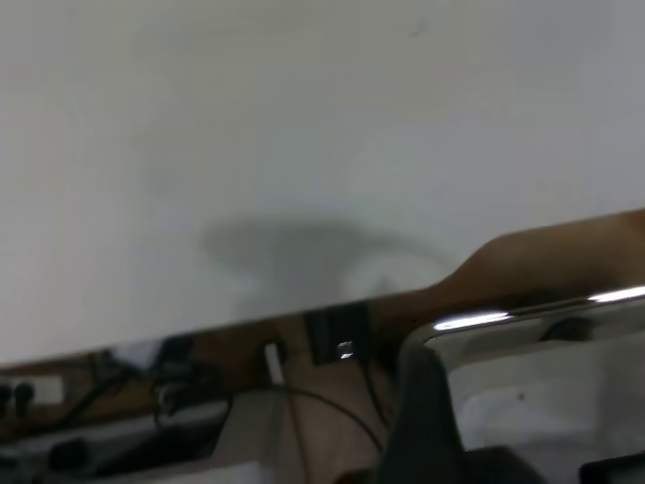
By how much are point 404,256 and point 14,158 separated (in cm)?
25.2

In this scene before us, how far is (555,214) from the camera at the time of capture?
0.398 meters

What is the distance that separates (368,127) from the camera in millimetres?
393

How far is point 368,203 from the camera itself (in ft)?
1.297

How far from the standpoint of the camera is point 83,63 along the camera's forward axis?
0.386m

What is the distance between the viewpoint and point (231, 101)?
0.390 metres

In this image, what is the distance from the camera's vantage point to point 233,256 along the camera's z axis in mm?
395

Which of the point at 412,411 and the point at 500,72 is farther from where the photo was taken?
the point at 500,72

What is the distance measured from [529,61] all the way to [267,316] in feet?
0.761

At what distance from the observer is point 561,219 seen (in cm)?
39.8

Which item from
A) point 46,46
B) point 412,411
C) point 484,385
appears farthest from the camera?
point 484,385

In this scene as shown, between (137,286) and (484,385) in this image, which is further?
(484,385)

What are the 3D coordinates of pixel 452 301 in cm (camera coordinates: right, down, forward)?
(28.0, 12.0, 140.9)

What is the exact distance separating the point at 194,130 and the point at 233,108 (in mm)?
28

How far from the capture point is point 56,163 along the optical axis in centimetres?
38.9

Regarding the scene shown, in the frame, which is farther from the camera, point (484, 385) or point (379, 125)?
point (484, 385)

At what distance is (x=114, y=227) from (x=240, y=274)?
0.277ft

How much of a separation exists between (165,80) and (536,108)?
234mm

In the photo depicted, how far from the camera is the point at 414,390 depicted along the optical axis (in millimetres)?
107

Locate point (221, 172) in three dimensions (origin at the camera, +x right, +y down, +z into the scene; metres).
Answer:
(-0.069, -0.049, 0.392)

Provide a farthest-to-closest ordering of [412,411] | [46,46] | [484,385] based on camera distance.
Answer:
[484,385], [46,46], [412,411]

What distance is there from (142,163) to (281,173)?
3.44 inches

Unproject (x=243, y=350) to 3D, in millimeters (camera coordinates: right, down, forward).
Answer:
(-203, 239, 1458)
